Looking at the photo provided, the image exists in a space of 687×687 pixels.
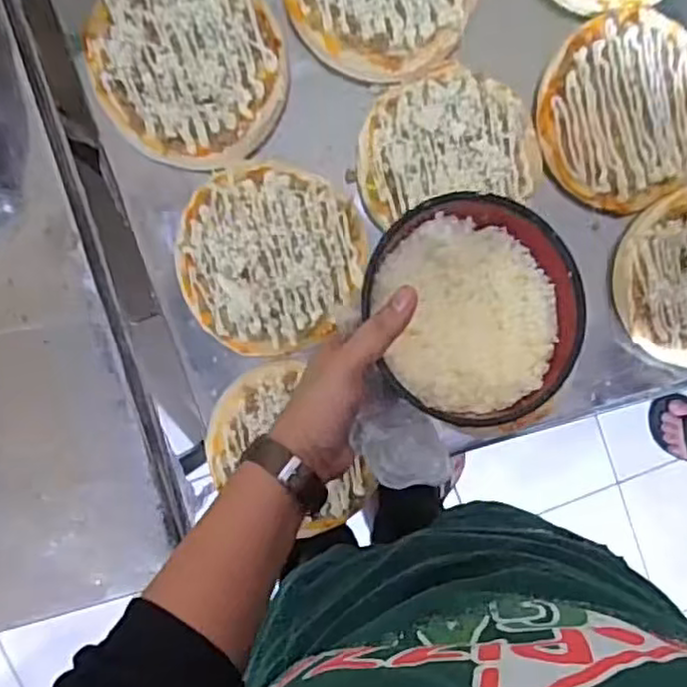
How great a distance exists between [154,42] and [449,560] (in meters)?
0.449

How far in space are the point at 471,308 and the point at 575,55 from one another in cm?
25.3

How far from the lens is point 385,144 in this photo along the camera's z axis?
23.49 inches

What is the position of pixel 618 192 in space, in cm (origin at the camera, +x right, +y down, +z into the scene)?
(23.2, -12.0, 60.5)

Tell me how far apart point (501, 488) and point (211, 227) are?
0.924 meters

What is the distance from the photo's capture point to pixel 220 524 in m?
0.396

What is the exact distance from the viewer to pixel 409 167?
59.4 cm

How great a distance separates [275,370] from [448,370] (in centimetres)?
17.3

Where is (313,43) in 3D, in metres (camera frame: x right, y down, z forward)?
(-0.020, -0.228, 0.617)

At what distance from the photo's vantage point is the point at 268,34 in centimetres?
60.7

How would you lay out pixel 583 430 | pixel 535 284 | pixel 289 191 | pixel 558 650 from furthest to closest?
1. pixel 583 430
2. pixel 289 191
3. pixel 535 284
4. pixel 558 650

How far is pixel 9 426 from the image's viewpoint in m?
0.606

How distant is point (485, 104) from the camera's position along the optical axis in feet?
1.978

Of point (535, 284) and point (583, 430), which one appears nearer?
point (535, 284)

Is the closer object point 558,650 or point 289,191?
point 558,650

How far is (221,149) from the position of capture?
1.965 ft

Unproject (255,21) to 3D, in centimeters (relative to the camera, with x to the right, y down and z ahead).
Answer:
(-6.4, -23.8, 60.5)

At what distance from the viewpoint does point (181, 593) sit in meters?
0.372

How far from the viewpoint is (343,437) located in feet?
1.431

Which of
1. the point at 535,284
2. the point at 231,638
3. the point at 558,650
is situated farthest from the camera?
the point at 535,284

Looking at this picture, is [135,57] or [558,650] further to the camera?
[135,57]

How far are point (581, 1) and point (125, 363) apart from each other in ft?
1.554

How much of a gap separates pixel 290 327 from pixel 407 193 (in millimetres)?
142
